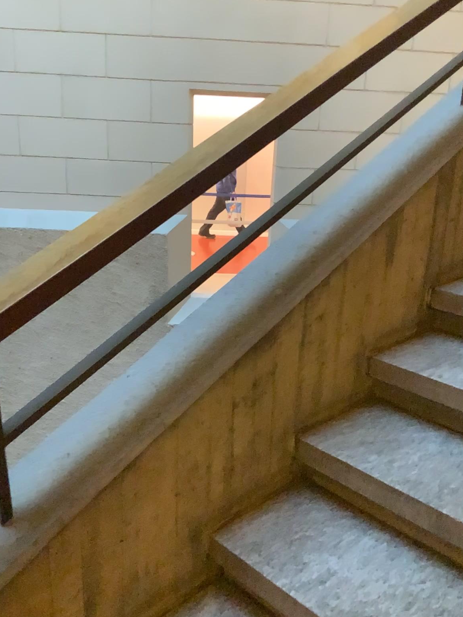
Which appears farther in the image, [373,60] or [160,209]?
[373,60]

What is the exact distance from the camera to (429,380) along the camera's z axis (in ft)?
5.78

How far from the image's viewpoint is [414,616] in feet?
4.32

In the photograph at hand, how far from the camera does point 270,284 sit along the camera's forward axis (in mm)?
1655

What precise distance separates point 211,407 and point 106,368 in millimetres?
259

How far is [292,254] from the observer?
5.75ft

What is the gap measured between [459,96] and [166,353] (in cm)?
145

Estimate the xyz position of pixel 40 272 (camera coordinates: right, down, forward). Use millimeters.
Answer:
(-357, -67, 1191)

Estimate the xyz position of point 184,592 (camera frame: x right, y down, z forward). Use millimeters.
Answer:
(-115, 697, 1548)

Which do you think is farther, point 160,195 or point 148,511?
point 148,511

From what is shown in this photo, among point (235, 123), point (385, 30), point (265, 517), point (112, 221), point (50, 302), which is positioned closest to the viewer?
point (50, 302)

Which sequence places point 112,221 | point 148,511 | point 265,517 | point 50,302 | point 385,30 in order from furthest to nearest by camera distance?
point 385,30, point 265,517, point 148,511, point 112,221, point 50,302

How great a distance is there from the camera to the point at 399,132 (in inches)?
84.5

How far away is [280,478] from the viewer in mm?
1732

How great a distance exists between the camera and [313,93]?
1.56 m

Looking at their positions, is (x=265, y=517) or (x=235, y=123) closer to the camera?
(x=235, y=123)

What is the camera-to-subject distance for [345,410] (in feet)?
6.11

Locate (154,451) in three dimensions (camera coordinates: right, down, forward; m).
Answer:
(-0.17, 0.31, 1.38)

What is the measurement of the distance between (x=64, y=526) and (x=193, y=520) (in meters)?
0.37

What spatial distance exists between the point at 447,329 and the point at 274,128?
96cm

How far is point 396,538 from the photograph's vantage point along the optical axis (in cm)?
154

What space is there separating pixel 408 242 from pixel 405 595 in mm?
1005

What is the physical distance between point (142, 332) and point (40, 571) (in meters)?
0.58
